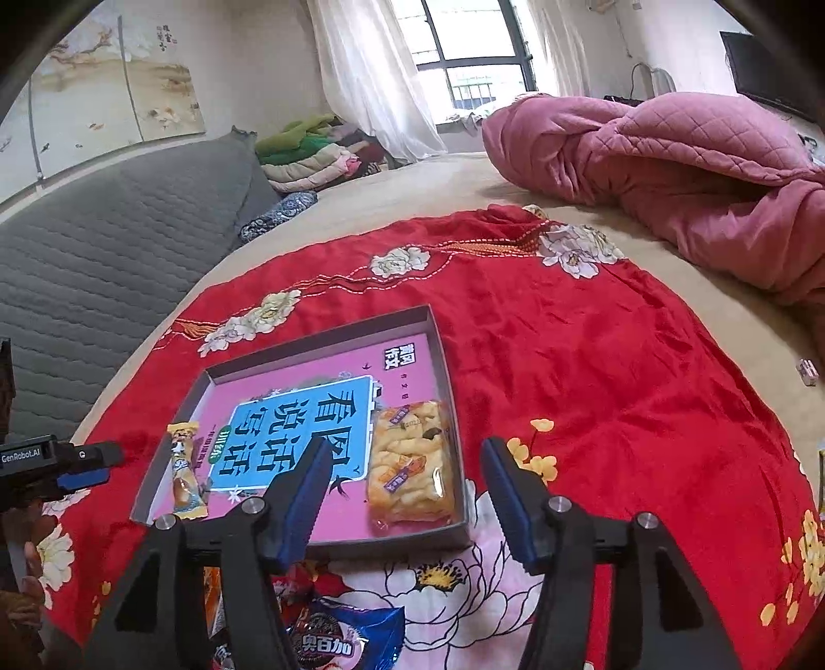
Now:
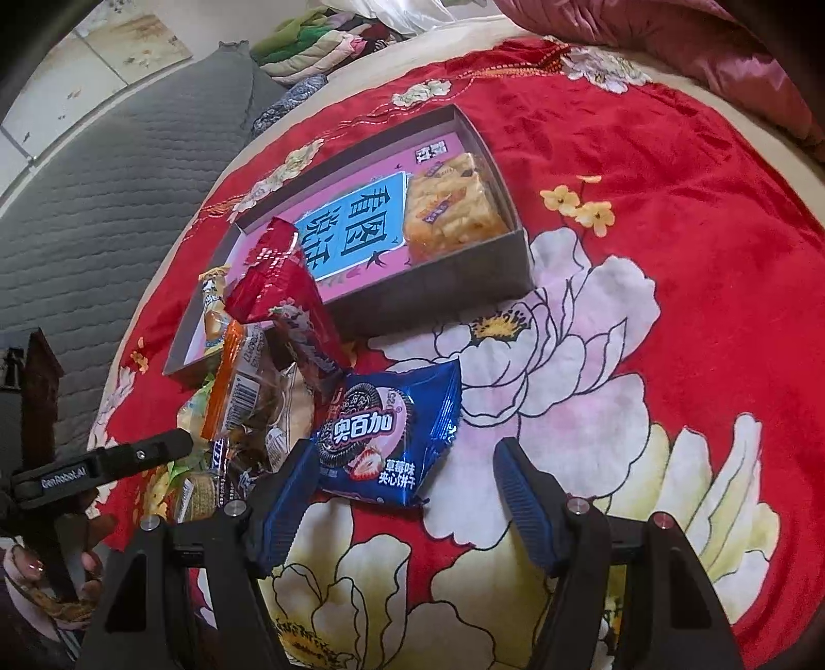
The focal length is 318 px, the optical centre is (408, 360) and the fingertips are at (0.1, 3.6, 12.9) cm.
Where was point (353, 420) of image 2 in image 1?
[319, 638]
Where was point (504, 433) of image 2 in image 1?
[435, 657]
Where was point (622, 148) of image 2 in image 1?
[581, 383]
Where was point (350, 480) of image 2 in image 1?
out of view
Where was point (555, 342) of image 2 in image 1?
[483, 597]
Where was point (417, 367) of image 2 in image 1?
[371, 606]
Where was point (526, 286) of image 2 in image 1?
[466, 543]
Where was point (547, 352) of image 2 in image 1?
[476, 603]
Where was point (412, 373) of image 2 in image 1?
[367, 613]
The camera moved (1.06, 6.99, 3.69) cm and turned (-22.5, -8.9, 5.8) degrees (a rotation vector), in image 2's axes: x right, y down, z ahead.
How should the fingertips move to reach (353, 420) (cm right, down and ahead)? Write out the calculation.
Same point in image 1: (319, 638)
Lens distortion: too large to triangulate
Depth ≈ 13.2 cm
Right of the camera = (x - centre x) * depth / focal length = (353 - 408) * 13.2 / 318 = -2.3 cm
Down from the camera = (y - centre y) * depth / focal length = (420 - 360) * 13.2 / 318 = 2.5 cm
Offset = (right, down, depth) - fingertips = (-2.3, 2.5, 13.2) - (0.1, 3.6, 12.9) = (-2.4, -1.1, 0.3) cm
Between the fingers? maybe
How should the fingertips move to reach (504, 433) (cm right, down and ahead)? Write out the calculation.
Same point in image 1: (435, 657)
Lens distortion: too large to triangulate
Depth ≈ 11.5 cm
Right of the camera ≈ 3.6 cm
Down from the camera ≈ 2.8 cm
Offset = (right, down, depth) - fingertips = (3.6, 2.8, 11.5) - (0.1, 3.6, 12.9) = (3.5, -0.8, -1.4) cm
Between the fingers? maybe
